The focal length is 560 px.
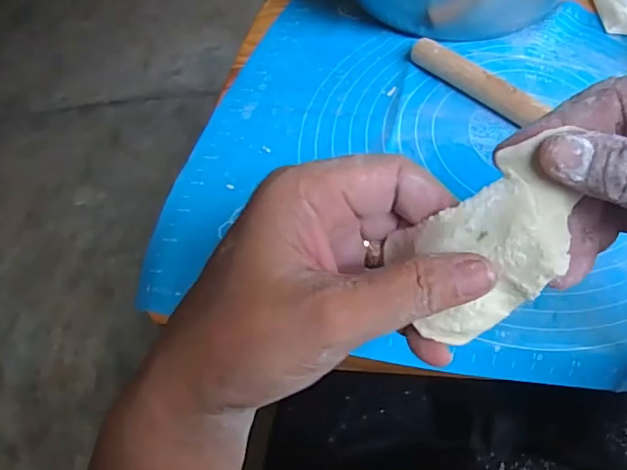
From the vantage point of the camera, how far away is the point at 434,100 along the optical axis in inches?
16.84

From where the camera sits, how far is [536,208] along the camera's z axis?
0.172 metres

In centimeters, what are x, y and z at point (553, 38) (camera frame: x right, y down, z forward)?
(20.8, -19.0, 45.7)

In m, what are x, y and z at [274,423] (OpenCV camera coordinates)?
(-0.041, 0.178, 0.511)

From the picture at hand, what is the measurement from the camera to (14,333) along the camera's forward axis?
1.348m

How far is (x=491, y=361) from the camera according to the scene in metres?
0.310

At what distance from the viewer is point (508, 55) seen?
17.67 inches

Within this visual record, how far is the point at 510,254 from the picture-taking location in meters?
0.178

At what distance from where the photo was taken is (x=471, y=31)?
17.89 inches

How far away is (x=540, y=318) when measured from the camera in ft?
1.025

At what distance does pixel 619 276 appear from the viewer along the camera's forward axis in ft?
1.040
